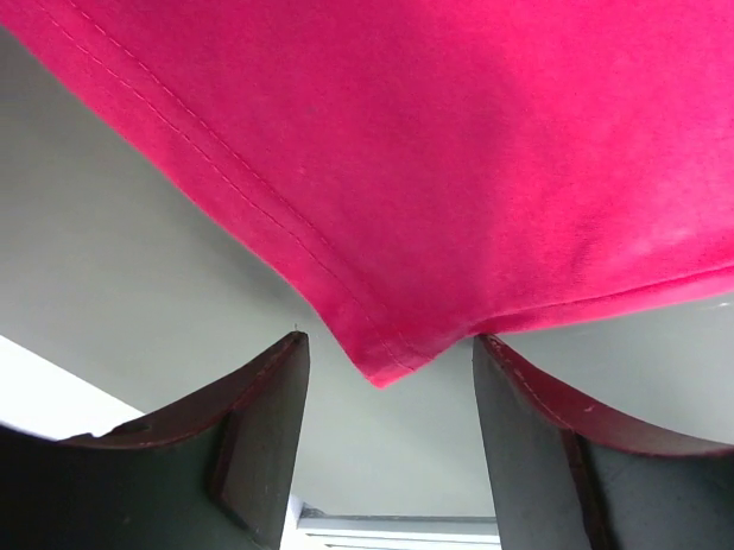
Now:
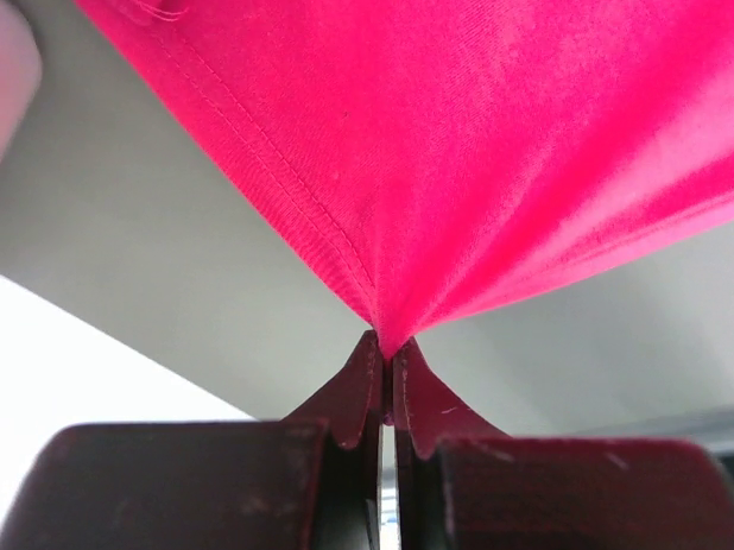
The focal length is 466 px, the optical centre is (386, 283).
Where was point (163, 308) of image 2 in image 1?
[130, 358]
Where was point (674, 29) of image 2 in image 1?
out of view
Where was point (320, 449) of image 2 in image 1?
on the gripper
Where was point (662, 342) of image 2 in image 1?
hidden
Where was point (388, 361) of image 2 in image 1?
on the gripper
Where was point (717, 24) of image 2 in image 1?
out of view
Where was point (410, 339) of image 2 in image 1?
on the gripper
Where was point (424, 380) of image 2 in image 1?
on the gripper
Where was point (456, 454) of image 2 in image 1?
on the gripper
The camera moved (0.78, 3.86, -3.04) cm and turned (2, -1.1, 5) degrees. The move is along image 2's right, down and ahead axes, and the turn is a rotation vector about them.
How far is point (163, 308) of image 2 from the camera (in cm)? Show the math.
Same point in image 1: (130, 358)
Lens distortion: small
With the camera's turn undone = (130, 358) rotated by (-2, 1.1, -5) degrees = (148, 396)
Shift in y = 396 - 308 = 88 px
Pixels from centre = 396 - 283 = 113 px
Depth = (focal length × move down - pixels from centre × move ahead) / shift = (466 × 3.86 - 113 × (-3.04)) / 88 = (1798.76 - (-343.52)) / 88 = 2142.28 / 88 = 24.3 cm
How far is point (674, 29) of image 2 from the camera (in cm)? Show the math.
Same point in image 1: out of view, so can't triangulate
Estimated depth ≈ 11.8 cm
